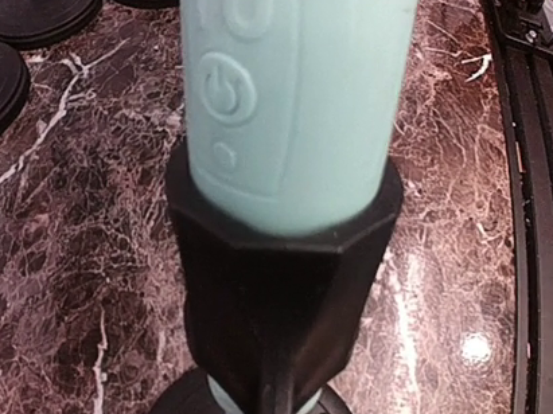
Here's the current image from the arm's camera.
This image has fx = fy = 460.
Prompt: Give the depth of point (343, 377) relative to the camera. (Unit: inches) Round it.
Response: 9

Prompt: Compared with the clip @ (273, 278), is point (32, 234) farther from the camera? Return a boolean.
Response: True

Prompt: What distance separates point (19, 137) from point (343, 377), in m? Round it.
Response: 0.26

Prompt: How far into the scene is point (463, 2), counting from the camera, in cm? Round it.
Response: 42

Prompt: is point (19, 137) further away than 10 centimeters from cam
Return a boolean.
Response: True

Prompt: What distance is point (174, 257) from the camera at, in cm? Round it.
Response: 26

